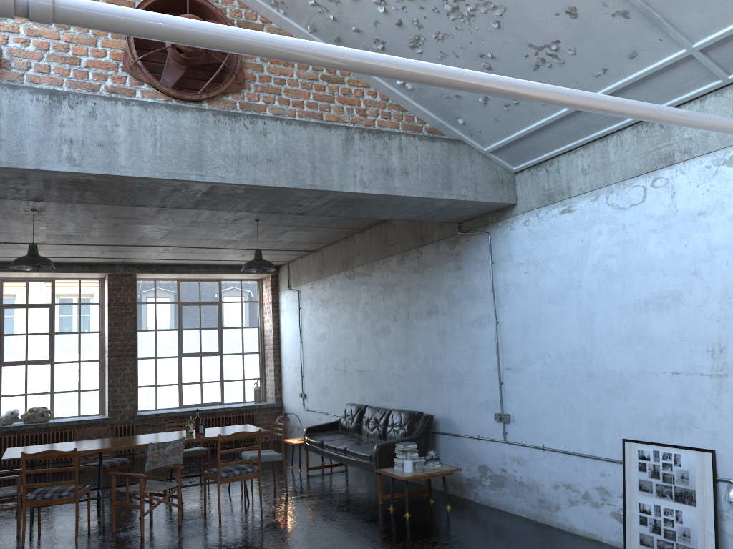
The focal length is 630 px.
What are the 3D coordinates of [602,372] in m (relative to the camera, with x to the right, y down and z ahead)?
(2.21, 0.92, 5.95)

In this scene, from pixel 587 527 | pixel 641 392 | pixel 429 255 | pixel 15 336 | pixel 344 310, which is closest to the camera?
pixel 641 392

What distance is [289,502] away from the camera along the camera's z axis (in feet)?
26.8

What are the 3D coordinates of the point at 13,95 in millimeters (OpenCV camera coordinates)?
(-2741, -1394, 4936)

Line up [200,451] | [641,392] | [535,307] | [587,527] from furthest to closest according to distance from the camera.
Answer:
[200,451] > [535,307] > [587,527] > [641,392]

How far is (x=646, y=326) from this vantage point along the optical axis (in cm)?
552

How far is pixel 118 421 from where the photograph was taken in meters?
12.6

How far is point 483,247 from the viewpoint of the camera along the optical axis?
24.9 ft

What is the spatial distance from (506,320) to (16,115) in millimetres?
5180

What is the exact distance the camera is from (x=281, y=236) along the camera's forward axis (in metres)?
10.9

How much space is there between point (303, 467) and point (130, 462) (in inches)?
113

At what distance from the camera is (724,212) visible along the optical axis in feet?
16.0

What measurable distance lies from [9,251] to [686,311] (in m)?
10.5

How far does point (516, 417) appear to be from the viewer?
23.1 feet

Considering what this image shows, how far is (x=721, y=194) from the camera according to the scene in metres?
4.91

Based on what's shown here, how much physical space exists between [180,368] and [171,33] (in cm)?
1257

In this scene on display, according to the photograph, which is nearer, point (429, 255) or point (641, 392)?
point (641, 392)

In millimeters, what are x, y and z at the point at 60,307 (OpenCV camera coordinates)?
(-6334, 674, 13139)

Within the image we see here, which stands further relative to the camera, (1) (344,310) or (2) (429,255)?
(1) (344,310)

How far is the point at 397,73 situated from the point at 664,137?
3.58 metres

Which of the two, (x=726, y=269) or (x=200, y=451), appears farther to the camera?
(x=200, y=451)

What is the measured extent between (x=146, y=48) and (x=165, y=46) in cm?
22

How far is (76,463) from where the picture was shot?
693cm
